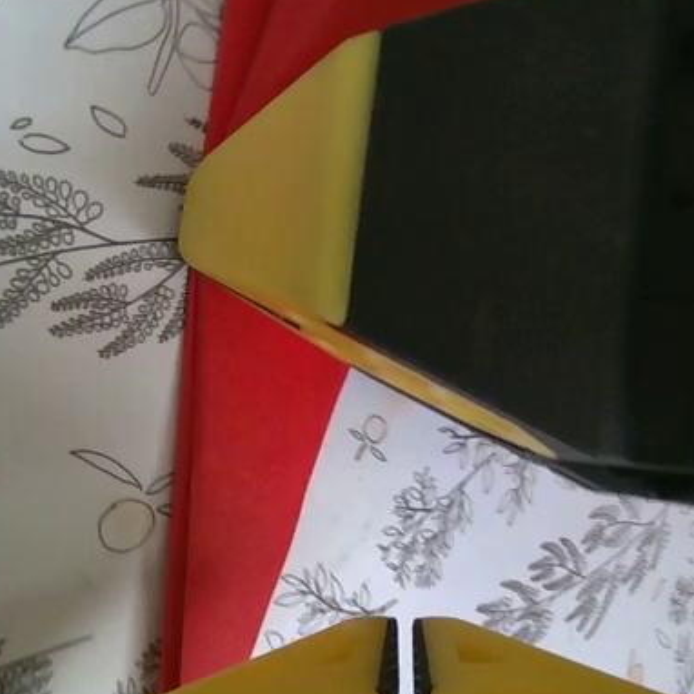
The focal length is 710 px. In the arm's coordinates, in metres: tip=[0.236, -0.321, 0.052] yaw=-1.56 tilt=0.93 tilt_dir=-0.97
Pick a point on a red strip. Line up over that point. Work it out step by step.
Red strip: at (242, 442)
Going straight down, the gripper lands at: (245, 597)
Gap right in the image ≈ -0.001 m
Gap up in the image ≈ 0.026 m
Image right, in the arm's axes = (cos(yaw), sin(yaw)) = (cos(-1.56), sin(-1.56)) = (0.011, -1.000)
Image up, in the arm's axes = (-sin(yaw), cos(yaw)) = (1.000, 0.011)
Move = gap right × image right + gap up × image up = -0.001 × (0.011, -1.000) + 0.026 × (1.000, 0.011) = (0.026, 0.001) m
Target = tip + move = (0.236, -0.321) + (0.026, 0.001) = (0.262, -0.320) m
Distance to move = √(0.026² + 0.001²) = 0.026 m
Lined up already (within 0.02 m)? 0.026 ≥ 0.02, so no
